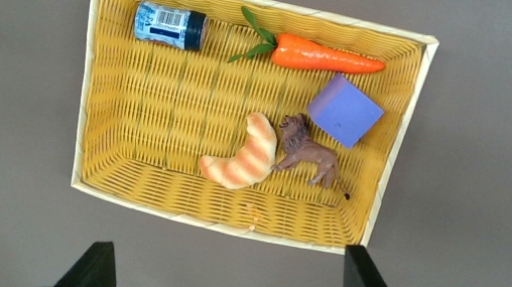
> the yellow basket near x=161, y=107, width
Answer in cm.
37.6 centimetres.
